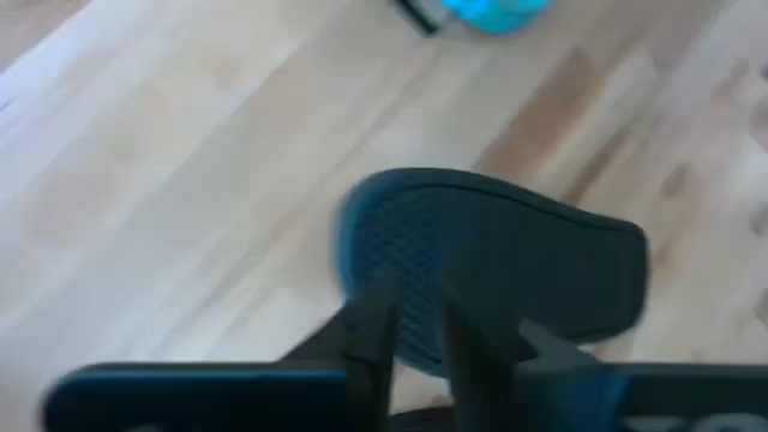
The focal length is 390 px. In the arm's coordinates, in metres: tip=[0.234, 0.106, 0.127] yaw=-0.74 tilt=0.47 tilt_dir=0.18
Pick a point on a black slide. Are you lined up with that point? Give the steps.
Black slide: at (441, 227)
Going straight down, the gripper lands at: (337, 254)
Gap right in the image ≈ 0.048 m
Gap up in the image ≈ 0.017 m
Image right, in the arm's axes = (cos(yaw), sin(yaw)) = (cos(-0.74), sin(-0.74)) = (0.738, -0.674)
Image up, in the arm's axes = (-sin(yaw), cos(yaw)) = (0.674, 0.738)
Move = gap right × image right + gap up × image up = 0.048 × (0.738, -0.674) + 0.017 × (0.674, 0.738) = (0.047, -0.020) m
Target = tip + move = (0.234, 0.106) + (0.047, -0.020) = (0.281, 0.086) m
Distance to move = √(0.047² + (-0.020)²) = 0.051 m
Lined up (within 0.02 m)? 0.051 ≥ 0.02, so no
